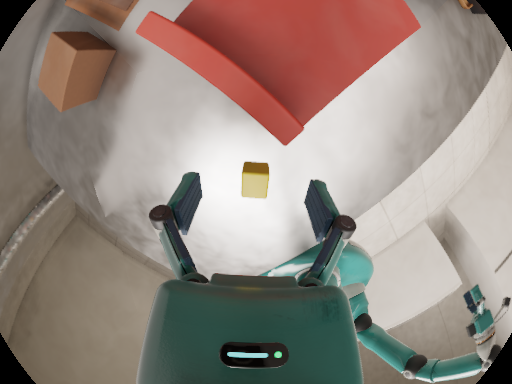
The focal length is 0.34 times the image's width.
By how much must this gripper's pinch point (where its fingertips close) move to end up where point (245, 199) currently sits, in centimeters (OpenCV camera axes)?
(-1.4, 1.2, 11.4)

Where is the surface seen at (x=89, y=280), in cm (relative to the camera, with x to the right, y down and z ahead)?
(-223.0, 118.5, 137.9)

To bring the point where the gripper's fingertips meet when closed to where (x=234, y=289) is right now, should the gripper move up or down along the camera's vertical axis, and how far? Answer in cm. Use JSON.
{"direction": "down", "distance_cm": 3.3}

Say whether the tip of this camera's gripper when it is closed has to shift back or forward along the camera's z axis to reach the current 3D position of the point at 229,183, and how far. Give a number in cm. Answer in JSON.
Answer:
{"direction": "forward", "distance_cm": 9.9}

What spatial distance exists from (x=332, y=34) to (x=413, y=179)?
1.844 m

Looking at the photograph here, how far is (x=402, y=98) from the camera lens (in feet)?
0.493

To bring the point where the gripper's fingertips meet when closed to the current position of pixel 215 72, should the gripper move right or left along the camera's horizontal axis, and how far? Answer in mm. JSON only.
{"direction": "left", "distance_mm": 21}

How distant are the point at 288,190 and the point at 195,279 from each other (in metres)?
0.194

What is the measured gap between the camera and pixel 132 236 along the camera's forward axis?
32.3 cm

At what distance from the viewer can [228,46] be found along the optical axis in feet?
0.314

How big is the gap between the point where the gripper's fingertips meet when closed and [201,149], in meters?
0.110

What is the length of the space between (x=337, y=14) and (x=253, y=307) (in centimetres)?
18.2

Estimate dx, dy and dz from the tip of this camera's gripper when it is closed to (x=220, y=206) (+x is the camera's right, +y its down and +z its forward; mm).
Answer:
(-52, 23, 124)

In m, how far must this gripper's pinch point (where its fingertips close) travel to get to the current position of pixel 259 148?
0.086

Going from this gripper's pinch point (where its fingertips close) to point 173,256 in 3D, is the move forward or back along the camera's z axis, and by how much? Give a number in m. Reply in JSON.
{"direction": "back", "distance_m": 0.059}

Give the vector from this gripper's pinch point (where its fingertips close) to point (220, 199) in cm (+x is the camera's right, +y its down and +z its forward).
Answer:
(-5.0, 1.2, 11.6)

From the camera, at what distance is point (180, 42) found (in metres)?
0.068

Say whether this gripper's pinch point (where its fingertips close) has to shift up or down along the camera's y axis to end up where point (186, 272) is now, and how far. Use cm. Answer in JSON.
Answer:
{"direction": "down", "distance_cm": 3.9}

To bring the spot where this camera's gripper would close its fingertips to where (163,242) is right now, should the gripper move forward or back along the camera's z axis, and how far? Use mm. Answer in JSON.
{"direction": "back", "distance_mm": 50}

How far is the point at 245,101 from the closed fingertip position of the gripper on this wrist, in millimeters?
68
